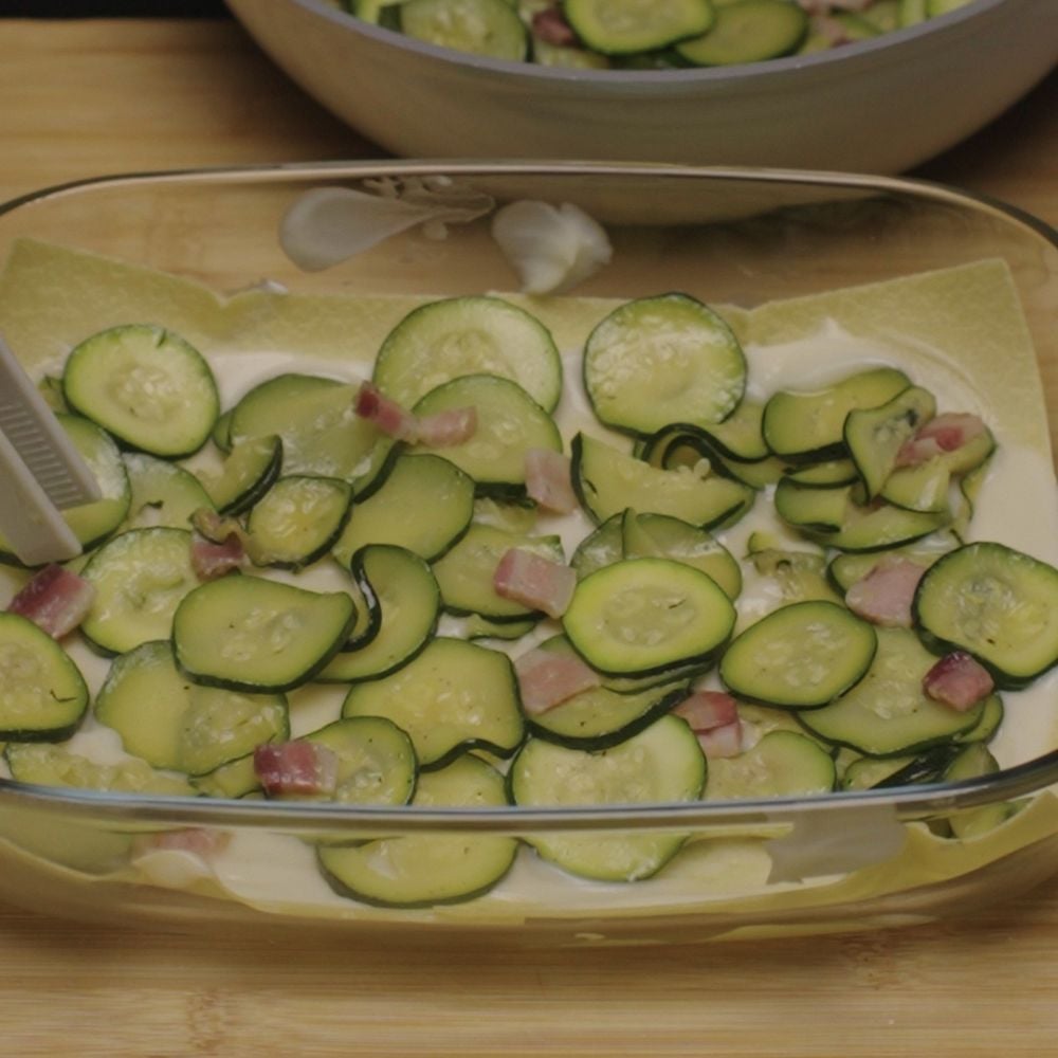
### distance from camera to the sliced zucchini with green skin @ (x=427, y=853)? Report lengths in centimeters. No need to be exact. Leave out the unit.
61

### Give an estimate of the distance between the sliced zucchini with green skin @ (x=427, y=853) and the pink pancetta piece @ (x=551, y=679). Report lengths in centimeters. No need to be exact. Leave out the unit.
8

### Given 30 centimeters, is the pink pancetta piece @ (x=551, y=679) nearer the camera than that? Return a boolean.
false

